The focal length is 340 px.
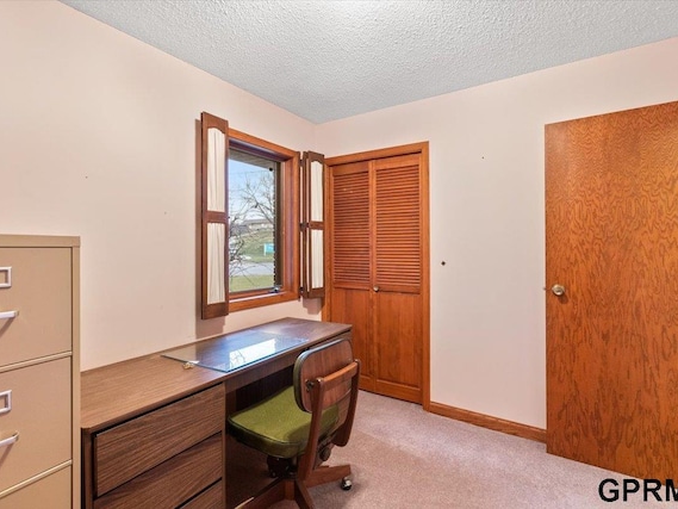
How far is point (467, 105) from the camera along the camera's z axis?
2.51 metres

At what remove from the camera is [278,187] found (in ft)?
9.91

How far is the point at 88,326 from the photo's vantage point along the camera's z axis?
1.75 m

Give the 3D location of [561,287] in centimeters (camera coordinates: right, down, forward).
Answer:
(137, 20, 204)

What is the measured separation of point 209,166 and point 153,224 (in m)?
0.48

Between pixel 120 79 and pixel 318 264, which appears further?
pixel 318 264

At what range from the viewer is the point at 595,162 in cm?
195

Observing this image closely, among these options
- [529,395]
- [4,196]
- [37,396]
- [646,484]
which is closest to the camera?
[37,396]

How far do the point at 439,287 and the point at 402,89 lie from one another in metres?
1.52

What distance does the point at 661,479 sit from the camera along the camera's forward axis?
177 cm

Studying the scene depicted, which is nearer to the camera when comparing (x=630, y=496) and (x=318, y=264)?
(x=630, y=496)

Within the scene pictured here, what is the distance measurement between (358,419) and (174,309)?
1523 millimetres

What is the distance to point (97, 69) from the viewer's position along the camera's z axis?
1.79 meters

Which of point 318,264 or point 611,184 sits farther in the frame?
point 318,264

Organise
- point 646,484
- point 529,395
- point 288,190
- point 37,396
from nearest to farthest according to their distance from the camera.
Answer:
point 37,396 → point 646,484 → point 529,395 → point 288,190

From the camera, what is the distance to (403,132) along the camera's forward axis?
281 centimetres

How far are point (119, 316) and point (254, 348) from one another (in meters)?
0.71

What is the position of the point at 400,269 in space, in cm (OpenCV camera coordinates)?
(53, 13, 287)

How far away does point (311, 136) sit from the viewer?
325 centimetres

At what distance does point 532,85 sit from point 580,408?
208cm

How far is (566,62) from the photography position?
2.13m

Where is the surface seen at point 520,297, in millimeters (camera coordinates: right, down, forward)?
(1248, 294, 2305)

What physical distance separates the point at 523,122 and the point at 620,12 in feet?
2.36
